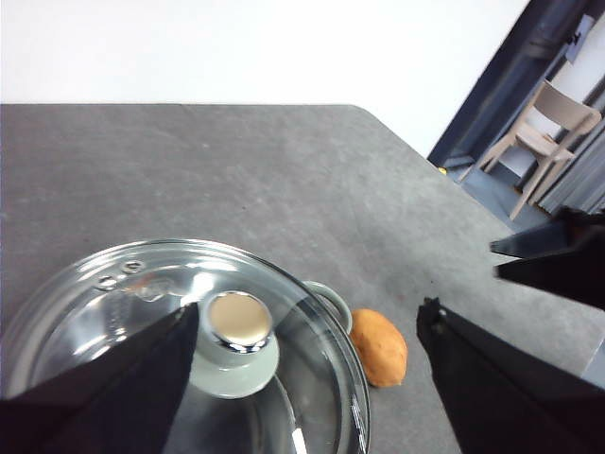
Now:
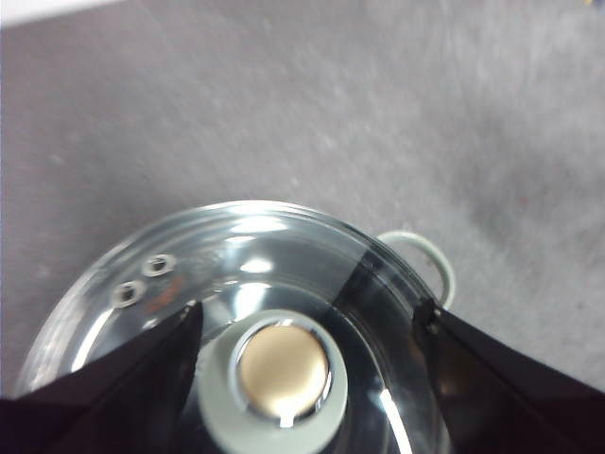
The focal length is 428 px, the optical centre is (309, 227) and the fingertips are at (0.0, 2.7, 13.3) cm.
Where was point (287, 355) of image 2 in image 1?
[243, 311]
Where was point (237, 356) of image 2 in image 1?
[208, 307]
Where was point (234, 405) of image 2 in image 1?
[206, 338]
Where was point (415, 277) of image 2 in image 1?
[330, 314]
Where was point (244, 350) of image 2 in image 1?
[212, 304]
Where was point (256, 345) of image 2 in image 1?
[221, 303]
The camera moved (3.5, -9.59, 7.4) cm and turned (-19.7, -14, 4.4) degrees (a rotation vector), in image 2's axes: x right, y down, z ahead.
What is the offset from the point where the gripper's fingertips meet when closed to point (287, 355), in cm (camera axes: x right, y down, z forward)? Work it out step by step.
Same point in image 1: (243, 311)
Lens distortion: small
Corrected for the turn = (243, 311) rotated by (19.7, 14, -4.4) degrees = (350, 162)
Disparity in y = 162 - 355 = -193 px
Pixels from centre = 162 - 227 = -65 px
Depth = (focal length · move down - pixels from centre · move ahead) / disparity = (428 · (-9.59) - (-65) · 7.4) / (-193) = (-4104.52 - (-481)) / (-193) = -3623.52 / (-193) = 18.8 cm
Right of the camera = (x - centre x) · depth / focal length = (287 - 309) · 18.8 / 428 = -1.0 cm
Down from the camera = (y - centre y) · depth / focal length = (355 - 227) · 18.8 / 428 = 5.6 cm
Offset = (right, down, depth) - fingertips = (-1.0, 5.6, 18.8) - (0.0, 2.7, 13.3) = (-1.0, 2.9, 5.5) cm
Would closing now pinch that exact spot? no
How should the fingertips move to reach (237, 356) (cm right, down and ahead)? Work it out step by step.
Same point in image 1: (208, 307)
Lens distortion: small
Corrected for the turn = (208, 307) rotated by (19.7, 14, -4.4) degrees = (316, 161)
Disparity in y = 161 - 356 = -195 px
Pixels from centre = 161 - 227 = -66 px
Depth = (focal length · move down - pixels from centre · move ahead) / disparity = (428 · (-9.59) - (-66) · 7.4) / (-195) = (-4104.52 - (-488.4)) / (-195) = -3616.12 / (-195) = 18.5 cm
Right of the camera = (x - centre x) · depth / focal length = (237 - 309) · 18.5 / 428 = -3.1 cm
Down from the camera = (y - centre y) · depth / focal length = (356 - 227) · 18.5 / 428 = 5.6 cm
Offset = (right, down, depth) - fingertips = (-3.1, 5.6, 18.5) - (0.0, 2.7, 13.3) = (-3.1, 2.9, 5.2) cm
Would closing now pinch that exact spot? no
